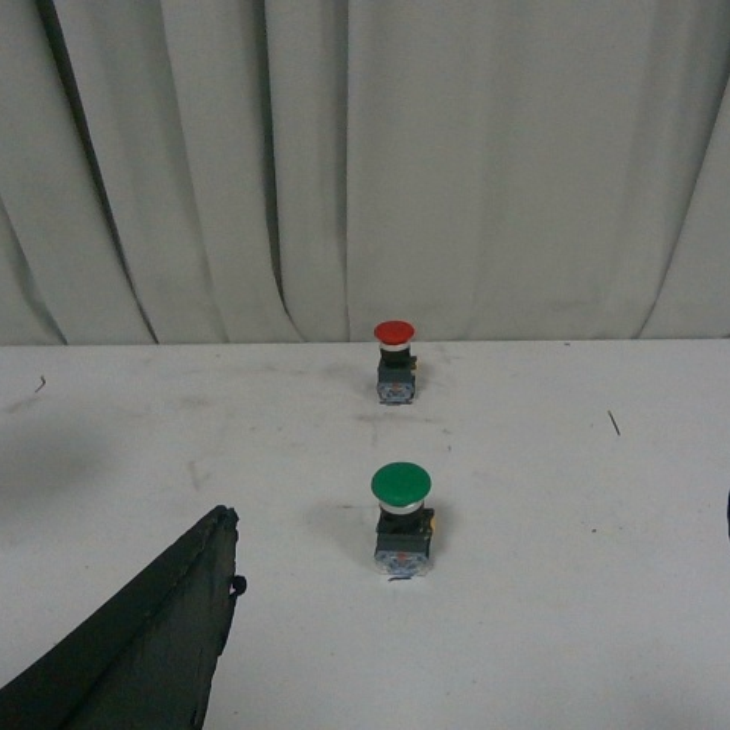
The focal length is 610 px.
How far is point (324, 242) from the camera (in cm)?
62.8
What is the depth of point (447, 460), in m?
0.53
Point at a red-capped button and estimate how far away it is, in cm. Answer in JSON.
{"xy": [391, 333], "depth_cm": 57.2}
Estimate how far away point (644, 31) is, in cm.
51.0
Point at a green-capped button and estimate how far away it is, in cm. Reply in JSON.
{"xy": [402, 482], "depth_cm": 38.7}
